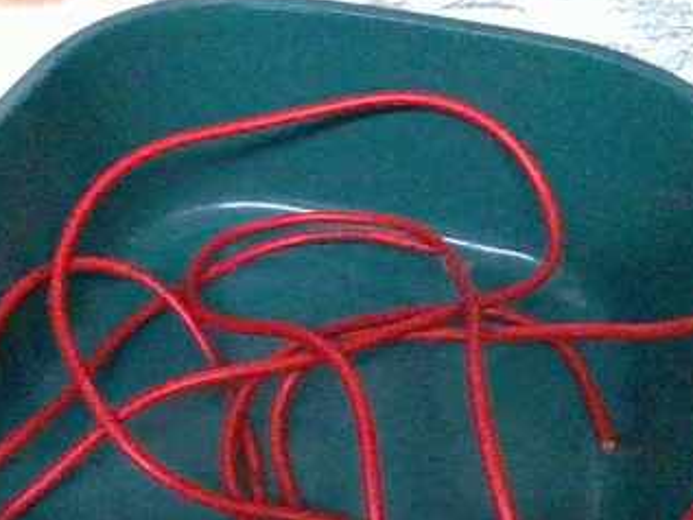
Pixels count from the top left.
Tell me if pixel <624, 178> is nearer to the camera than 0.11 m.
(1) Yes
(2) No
2
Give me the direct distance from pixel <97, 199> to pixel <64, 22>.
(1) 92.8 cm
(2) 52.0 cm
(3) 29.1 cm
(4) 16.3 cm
4
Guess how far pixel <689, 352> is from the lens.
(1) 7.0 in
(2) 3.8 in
1
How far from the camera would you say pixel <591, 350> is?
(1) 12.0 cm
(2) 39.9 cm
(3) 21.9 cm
3
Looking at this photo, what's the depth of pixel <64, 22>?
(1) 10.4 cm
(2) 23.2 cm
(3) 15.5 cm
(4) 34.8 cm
4
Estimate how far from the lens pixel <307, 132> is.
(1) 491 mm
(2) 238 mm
2
